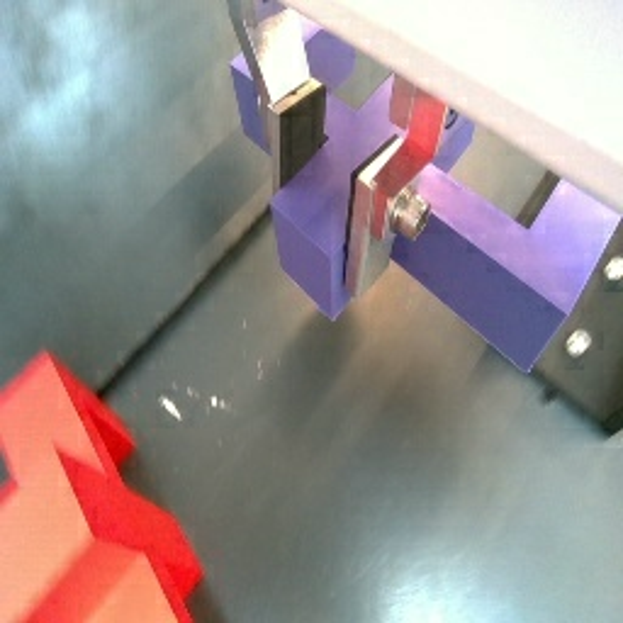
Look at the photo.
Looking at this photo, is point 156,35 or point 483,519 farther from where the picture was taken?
point 156,35
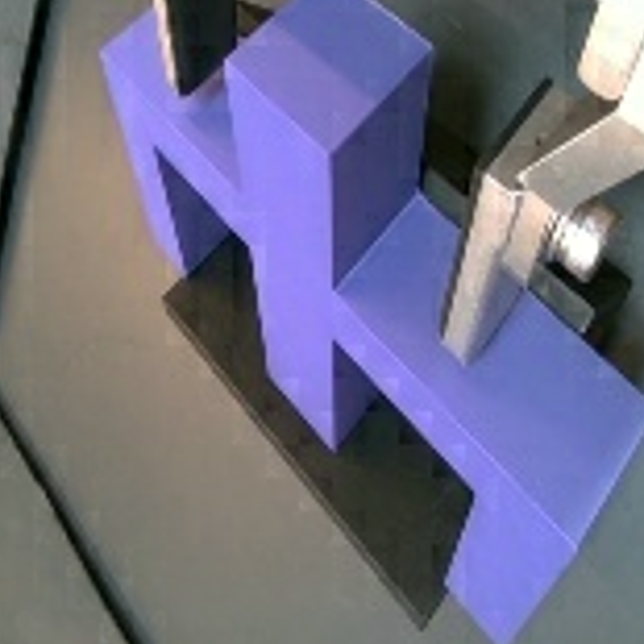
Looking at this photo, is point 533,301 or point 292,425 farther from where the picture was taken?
point 292,425
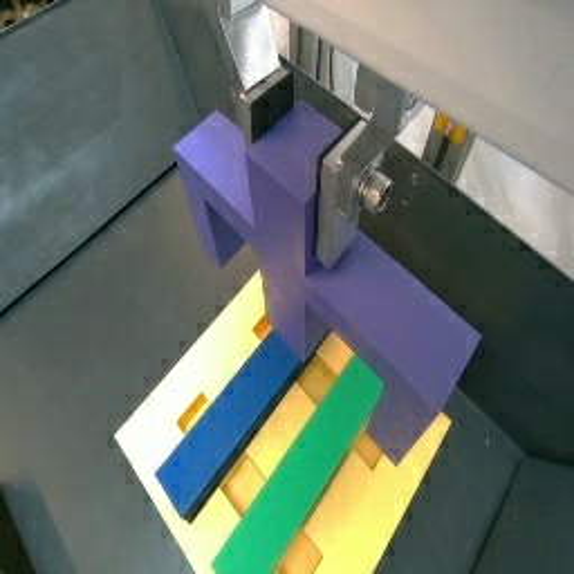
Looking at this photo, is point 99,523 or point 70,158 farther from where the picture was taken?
point 70,158
